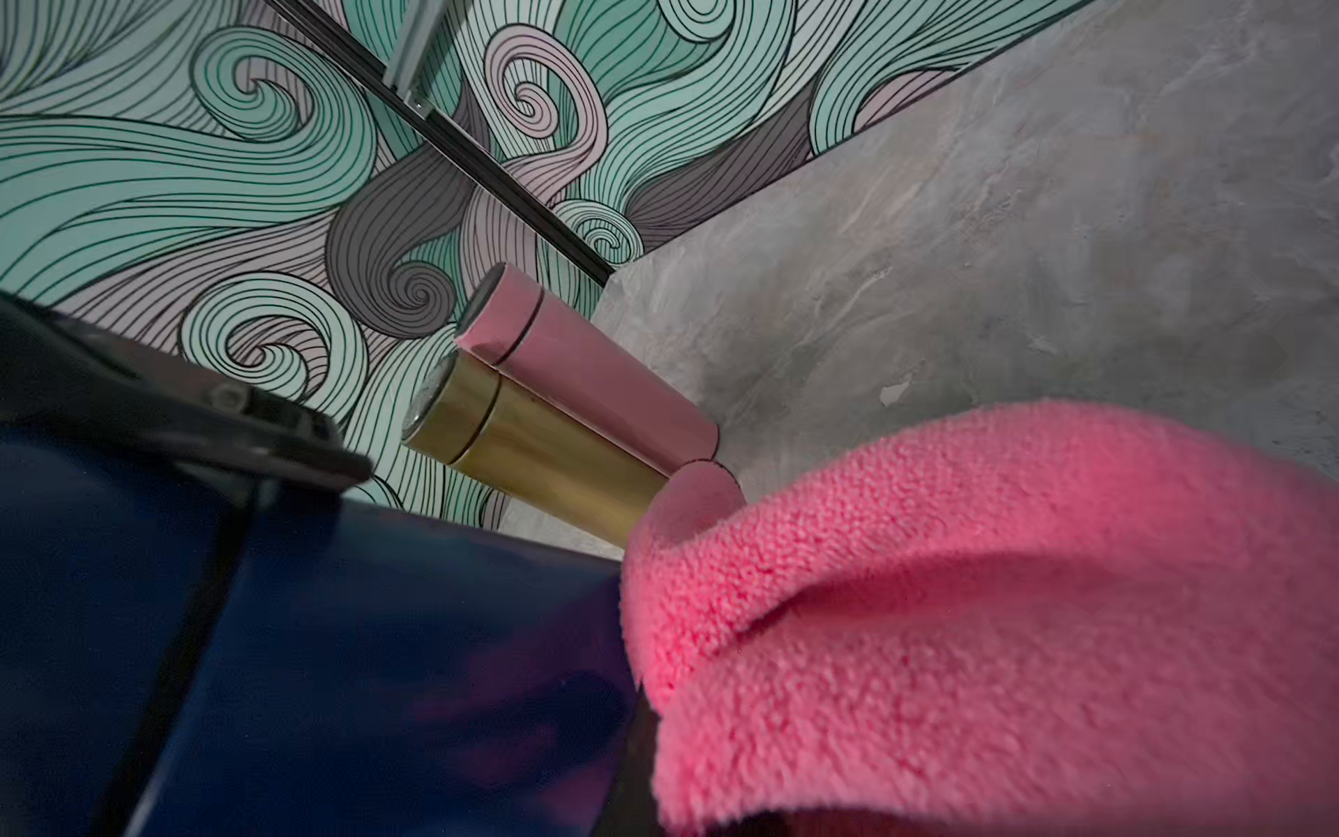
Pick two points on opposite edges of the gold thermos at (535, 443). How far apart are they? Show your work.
Real size ≈ 6.2 cm
Endpoints: (505, 493), (557, 409)
Size in pixels = √((557 - 505)² + (493 - 409)²) = 99 px
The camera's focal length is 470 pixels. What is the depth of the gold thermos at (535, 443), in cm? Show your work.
Distance = focal length · real size / size in pixels = 470 · 6.2 / 99 = 29.4 cm
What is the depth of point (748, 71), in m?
0.533
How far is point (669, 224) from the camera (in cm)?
76.4
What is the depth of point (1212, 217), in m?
0.242
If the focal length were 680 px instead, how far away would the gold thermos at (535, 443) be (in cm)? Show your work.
Distance = focal length · real size / size in pixels = 680 · 6.2 / 99 = 42.6 cm
